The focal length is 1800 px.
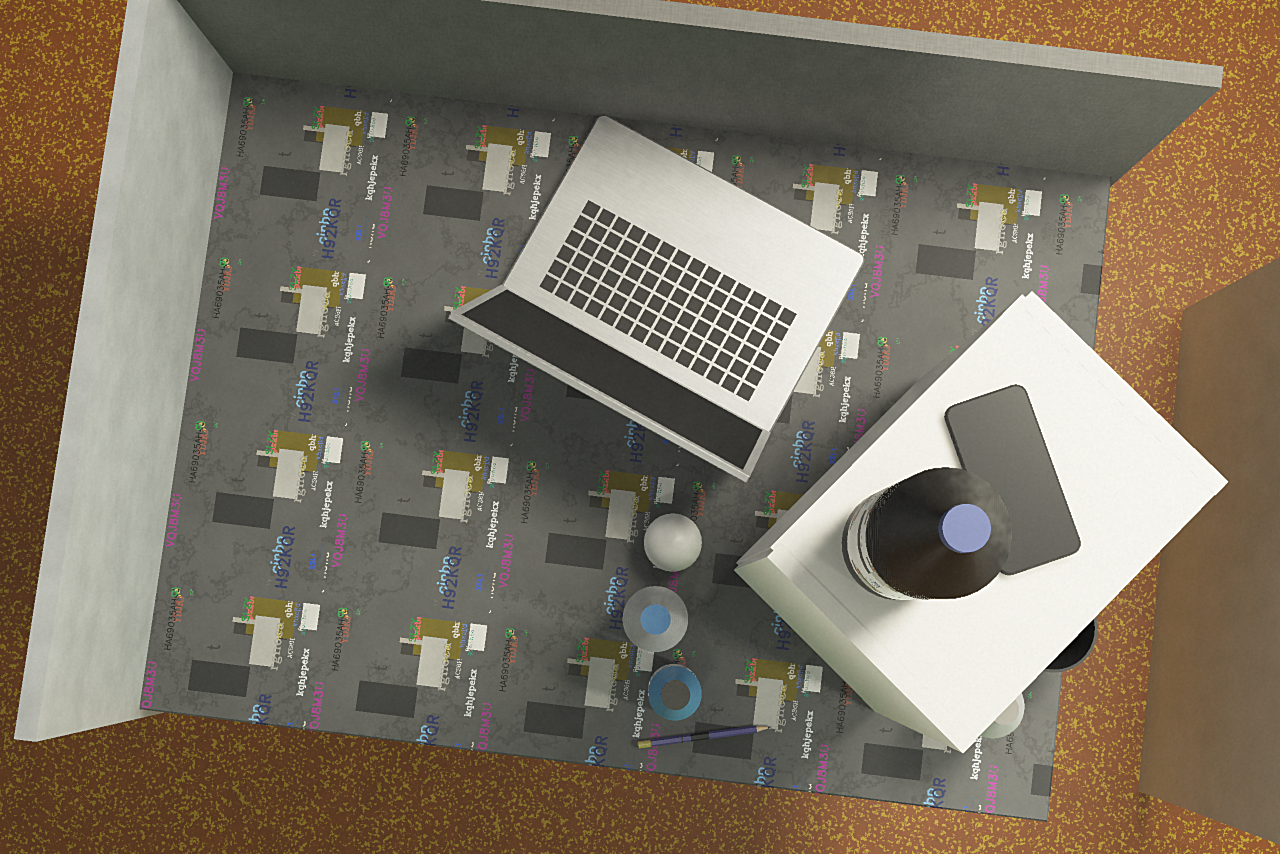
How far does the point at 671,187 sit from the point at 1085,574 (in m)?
0.757

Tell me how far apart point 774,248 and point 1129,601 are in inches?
42.60

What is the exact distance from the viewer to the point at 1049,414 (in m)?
1.439

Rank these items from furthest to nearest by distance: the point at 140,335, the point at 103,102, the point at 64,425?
the point at 103,102
the point at 140,335
the point at 64,425

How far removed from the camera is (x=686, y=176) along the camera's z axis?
78.71 inches

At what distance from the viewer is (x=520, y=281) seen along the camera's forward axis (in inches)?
78.28

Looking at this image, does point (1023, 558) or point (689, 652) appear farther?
point (689, 652)

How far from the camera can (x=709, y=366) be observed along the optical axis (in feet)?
6.491

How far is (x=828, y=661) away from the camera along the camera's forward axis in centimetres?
190.6

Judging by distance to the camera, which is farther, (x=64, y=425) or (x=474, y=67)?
(x=474, y=67)

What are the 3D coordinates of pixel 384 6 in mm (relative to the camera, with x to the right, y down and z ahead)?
(-244, -401, 1722)

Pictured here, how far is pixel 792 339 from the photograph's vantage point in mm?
1981

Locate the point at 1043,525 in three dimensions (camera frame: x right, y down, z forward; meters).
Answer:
(0.318, 0.078, 1.423)

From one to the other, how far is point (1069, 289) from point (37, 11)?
1.744m

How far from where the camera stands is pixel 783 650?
1.960m

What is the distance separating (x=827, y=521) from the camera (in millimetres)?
1432

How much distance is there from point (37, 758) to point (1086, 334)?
1.709 meters
